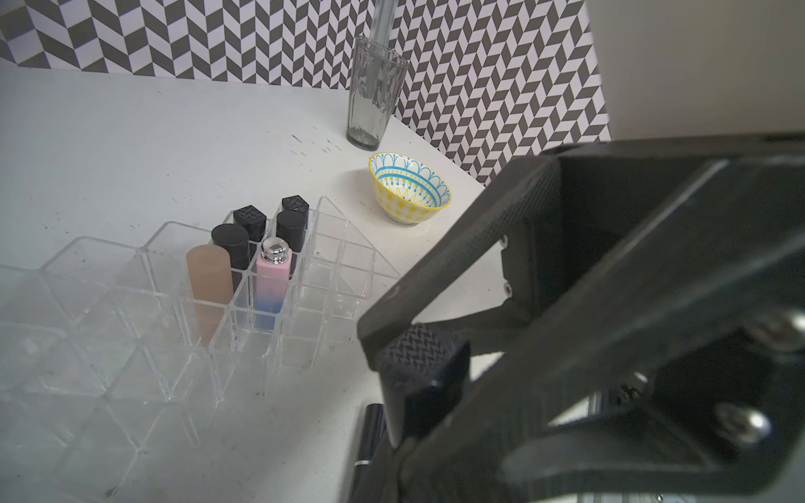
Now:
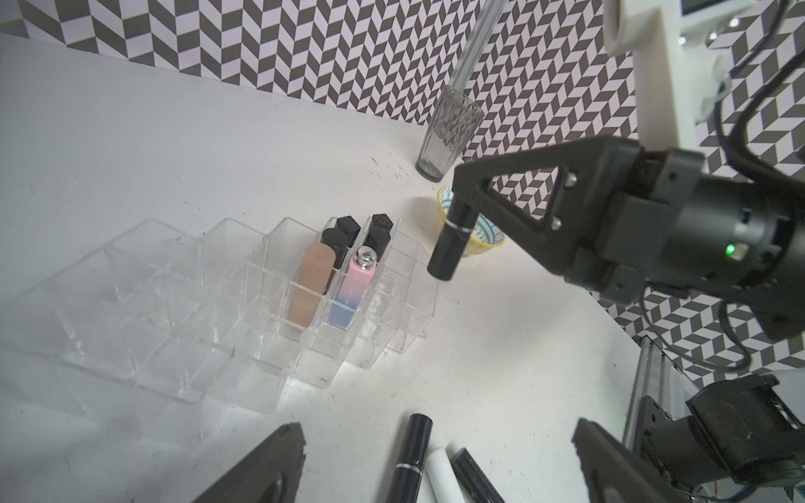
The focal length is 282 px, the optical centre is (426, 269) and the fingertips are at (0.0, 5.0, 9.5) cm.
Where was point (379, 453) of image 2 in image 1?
[336, 455]
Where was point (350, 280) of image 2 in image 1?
[263, 279]
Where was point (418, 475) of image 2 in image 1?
[378, 467]
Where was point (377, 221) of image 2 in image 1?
[287, 206]
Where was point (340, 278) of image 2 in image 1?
[249, 280]
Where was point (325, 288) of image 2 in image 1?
[230, 295]
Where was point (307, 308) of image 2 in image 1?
[212, 323]
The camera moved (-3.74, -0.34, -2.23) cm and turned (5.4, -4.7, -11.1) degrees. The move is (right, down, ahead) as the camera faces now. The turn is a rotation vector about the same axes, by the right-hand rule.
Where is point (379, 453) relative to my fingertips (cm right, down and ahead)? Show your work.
Match in image 1: (336, 455)
Lens distortion: small
Without the rotation = (336, 455) rotated by (-5.4, 4.7, 11.1) degrees = (318, 469)
Parallax in x = 318 - 379 = -61 px
Pixels from centre = 318 - 426 = -108 px
Depth = (focal length × move right - pixels from centre × move ahead) / parallax = (282 × (-3.74) - (-108) × (-2.23)) / (-61) = (-1054.68 - 240.84) / (-61) = -1295.52 / (-61) = 21.2 cm
Right of the camera ≈ -3.6 cm
Down from the camera ≈ 12.9 cm
Offset = (right, down, depth) - fingertips = (-3.6, 12.9, 21.2) - (0.0, 5.0, 9.5) = (-3.6, 7.9, 11.7) cm
Between the fingers? no
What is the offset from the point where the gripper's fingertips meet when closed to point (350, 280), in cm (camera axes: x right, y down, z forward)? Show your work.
Match in image 1: (263, 279)
Lens distortion: small
Without the rotation = (263, 279) rotated by (-5.4, 4.7, 11.1) degrees = (291, 276)
Parallax in x = 291 - 350 = -59 px
Pixels from centre = 291 - 426 = -135 px
Depth = (focal length × move right - pixels from centre × move ahead) / parallax = (282 × (-3.74) - (-135) × (-2.23)) / (-59) = (-1054.68 - 301.05) / (-59) = -1355.73 / (-59) = 23.0 cm
Right of the camera = (x - centre x) × depth / focal length = (350 - 426) × 23.0 / 282 = -6.2 cm
Down from the camera = (y - centre y) × depth / focal length = (280 - 269) × 23.0 / 282 = 0.9 cm
Offset = (right, down, depth) - fingertips = (-6.2, 0.9, 23.0) - (0.0, 5.0, 9.5) = (-6.2, -4.1, 13.5) cm
Between the fingers? no
